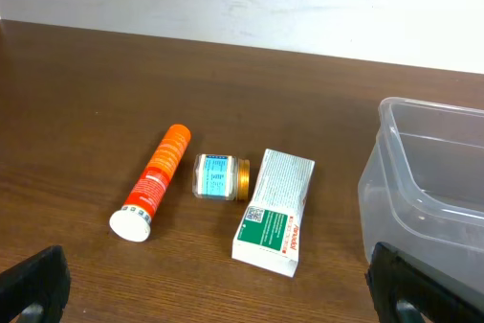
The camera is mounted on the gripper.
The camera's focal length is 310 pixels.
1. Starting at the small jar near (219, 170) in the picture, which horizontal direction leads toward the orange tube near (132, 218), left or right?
Left.
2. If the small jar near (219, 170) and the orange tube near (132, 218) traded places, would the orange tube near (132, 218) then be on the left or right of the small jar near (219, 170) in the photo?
Right.
